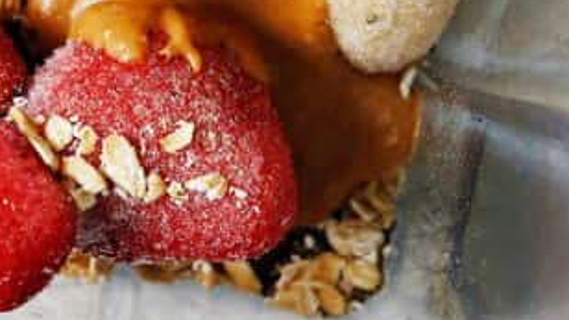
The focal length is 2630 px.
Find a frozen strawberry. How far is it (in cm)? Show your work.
Position in the image: (167, 152)
Edges: (34, 80), (292, 221)
Apparent span = sqrt((292 - 34)**2 + (221 - 80)**2) = 294 px
Physical span ~ 4.6 cm
Depth = focal length * physical span / apparent span = 2630 * 4.6 / 294 = 41.1 cm
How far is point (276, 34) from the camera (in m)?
0.436
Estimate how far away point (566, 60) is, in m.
0.441
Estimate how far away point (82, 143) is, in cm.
41.2
